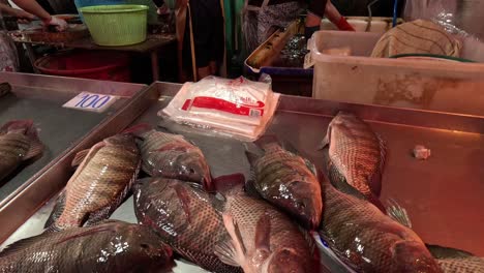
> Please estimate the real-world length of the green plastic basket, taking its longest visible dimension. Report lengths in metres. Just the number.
0.34
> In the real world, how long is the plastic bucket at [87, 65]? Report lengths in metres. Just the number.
0.52
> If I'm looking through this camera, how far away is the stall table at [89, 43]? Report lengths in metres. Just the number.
2.77
